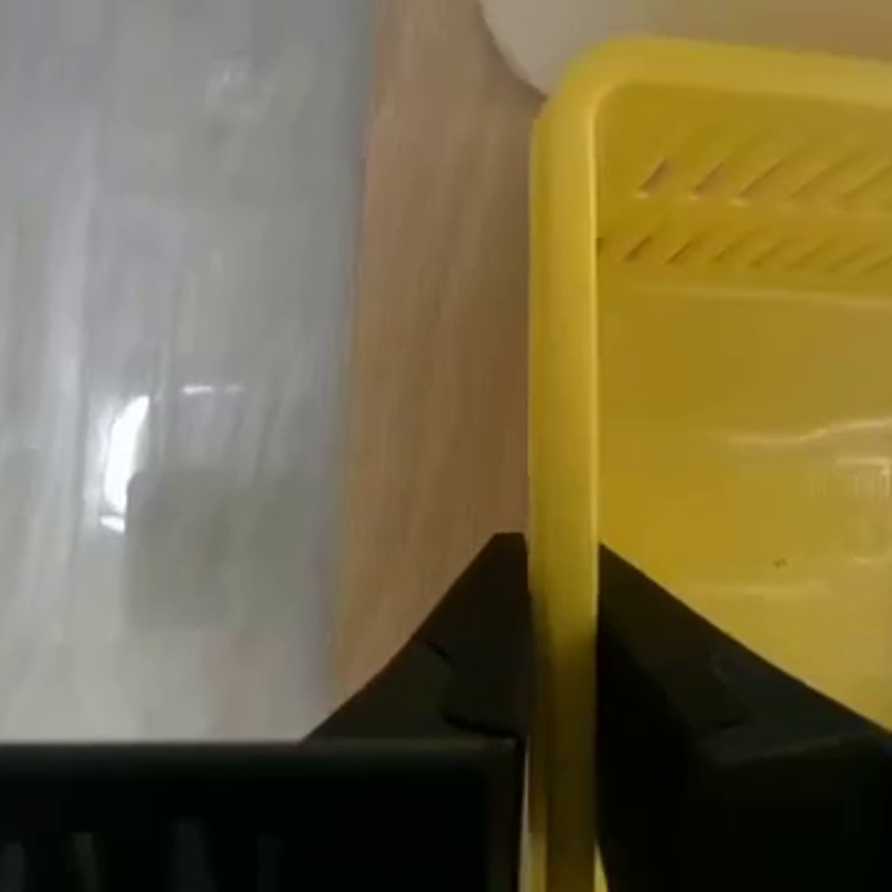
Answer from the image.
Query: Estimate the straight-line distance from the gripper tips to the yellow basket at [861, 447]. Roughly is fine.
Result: 107 mm
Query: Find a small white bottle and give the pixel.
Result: No small white bottle visible
